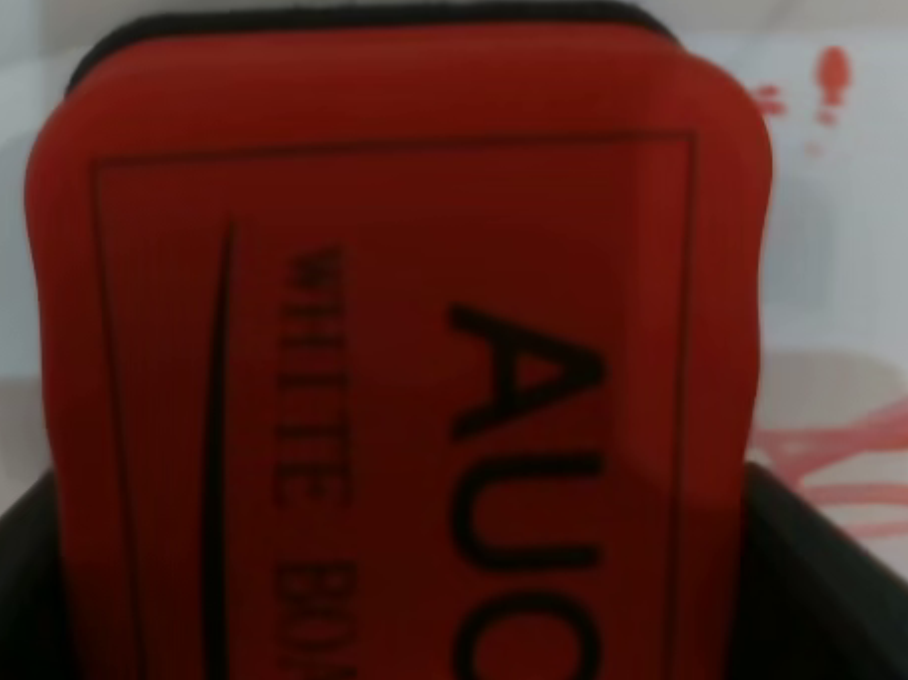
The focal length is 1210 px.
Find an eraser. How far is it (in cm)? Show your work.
Position in the image: (398, 385)
Endpoints: (42, 351), (759, 351)
Apparent size = 759 − 42 = 717 px
Physical size ≈ 5.1 cm
Distance from the camera = focal length × physical size / apparent size = 1210 × 5.1 / 717 = 8.6 cm
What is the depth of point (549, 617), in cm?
9.2
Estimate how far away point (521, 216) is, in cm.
8.3
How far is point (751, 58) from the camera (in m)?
0.11
